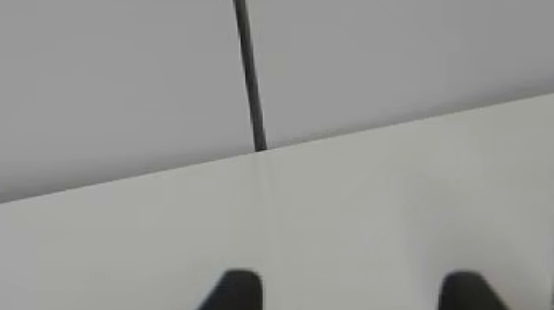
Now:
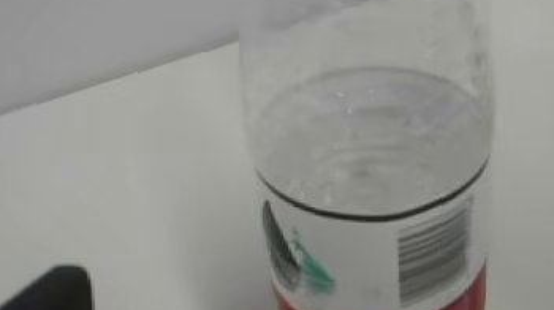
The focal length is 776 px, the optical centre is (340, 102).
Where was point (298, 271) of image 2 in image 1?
out of view
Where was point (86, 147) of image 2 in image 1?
[352, 188]
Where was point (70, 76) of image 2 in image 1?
[338, 121]
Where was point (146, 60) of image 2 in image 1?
[398, 115]
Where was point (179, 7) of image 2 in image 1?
[433, 74]
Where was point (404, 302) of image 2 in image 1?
out of view
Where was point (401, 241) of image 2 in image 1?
out of view
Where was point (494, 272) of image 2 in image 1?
out of view
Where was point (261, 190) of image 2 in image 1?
out of view
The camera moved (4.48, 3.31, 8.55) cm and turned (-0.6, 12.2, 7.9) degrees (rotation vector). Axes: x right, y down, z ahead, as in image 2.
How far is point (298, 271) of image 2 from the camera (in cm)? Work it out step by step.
In image 1: out of view, so can't triangulate
Depth by eye ~ 18.7 cm
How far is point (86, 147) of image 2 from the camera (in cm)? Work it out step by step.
In image 1: (352, 188)
Lens distortion: small
With the camera's turn undone = (352, 188) rotated by (0.6, -12.2, -7.9) degrees = (197, 190)
Shift in x = 197 - 86 = 111 px
Pixels from centre = 197 - 340 = -143 px
Depth = (focal length * move right - pixels from centre * move ahead) / shift = (776 * 4.48 - (-143) * 8.55) / 111 = (3476.48 - (-1222.65)) / 111 = 4699.13 / 111 = 42.3 cm
